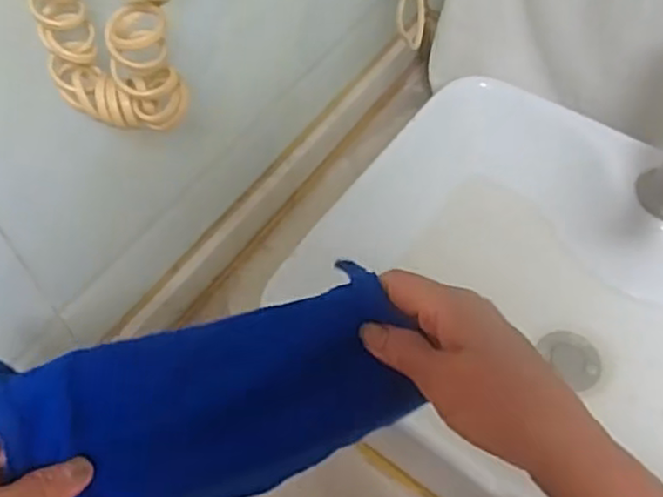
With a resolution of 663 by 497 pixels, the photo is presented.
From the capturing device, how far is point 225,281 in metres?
0.722

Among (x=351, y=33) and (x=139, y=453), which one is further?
(x=351, y=33)

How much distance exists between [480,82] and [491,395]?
0.435 m

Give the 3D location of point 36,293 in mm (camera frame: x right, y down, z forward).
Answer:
(-221, 34, 504)

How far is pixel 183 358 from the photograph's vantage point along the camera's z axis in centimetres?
38.8

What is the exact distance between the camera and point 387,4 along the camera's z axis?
0.764 metres

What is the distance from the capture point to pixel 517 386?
31.7 centimetres

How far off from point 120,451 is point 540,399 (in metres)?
0.223

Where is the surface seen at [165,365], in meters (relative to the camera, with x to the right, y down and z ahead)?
(-0.095, 0.066, 0.384)

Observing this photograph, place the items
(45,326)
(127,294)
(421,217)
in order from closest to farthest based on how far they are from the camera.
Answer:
1. (45,326)
2. (127,294)
3. (421,217)

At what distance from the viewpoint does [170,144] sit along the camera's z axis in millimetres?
548

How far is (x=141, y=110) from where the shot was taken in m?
0.373

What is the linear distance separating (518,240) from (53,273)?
0.439 meters

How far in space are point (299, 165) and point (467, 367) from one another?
1.499 ft

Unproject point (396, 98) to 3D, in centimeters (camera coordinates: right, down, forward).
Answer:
(8.3, -19.1, 87.1)

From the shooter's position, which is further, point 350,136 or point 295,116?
point 350,136

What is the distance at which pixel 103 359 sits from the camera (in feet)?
1.231

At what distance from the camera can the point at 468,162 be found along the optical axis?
2.287 feet

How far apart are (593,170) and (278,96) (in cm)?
31.3

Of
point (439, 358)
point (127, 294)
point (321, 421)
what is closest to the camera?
point (439, 358)

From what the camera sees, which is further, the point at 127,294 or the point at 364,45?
the point at 364,45

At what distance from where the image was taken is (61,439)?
0.356 m

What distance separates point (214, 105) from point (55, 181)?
166mm
